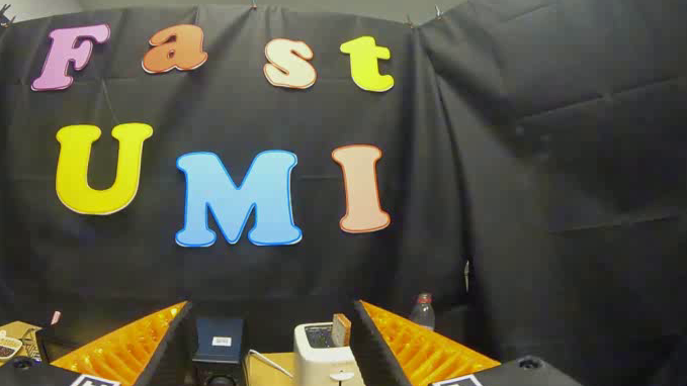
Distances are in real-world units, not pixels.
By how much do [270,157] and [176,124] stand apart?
0.29 metres

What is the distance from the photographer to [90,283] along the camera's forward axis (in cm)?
63.4

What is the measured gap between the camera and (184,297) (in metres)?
0.73

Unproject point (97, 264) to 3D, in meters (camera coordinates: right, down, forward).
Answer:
(-0.625, 0.233, 0.653)

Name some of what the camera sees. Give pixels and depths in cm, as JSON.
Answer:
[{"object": "bottle", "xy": [424, 310], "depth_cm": 59.2}, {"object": "dark toaster oven", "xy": [216, 383], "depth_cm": 34.8}, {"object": "white pop-up toaster", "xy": [329, 381], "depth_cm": 42.9}]

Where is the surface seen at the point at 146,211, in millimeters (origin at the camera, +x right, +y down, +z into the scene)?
(-505, 64, 732)

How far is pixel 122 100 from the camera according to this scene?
2.477 ft

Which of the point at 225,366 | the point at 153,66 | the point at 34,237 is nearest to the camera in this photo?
the point at 225,366

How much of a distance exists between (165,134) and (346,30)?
2.544ft

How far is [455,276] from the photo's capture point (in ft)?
2.94

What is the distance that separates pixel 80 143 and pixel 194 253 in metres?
0.50

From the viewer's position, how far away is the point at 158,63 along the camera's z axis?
2.679 feet

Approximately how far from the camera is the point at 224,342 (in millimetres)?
436

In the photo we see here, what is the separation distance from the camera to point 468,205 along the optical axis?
2.879 ft

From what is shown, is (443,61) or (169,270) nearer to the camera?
(169,270)

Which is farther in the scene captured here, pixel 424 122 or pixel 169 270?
pixel 424 122

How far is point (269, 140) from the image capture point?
89.1 cm

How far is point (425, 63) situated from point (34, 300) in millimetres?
1547
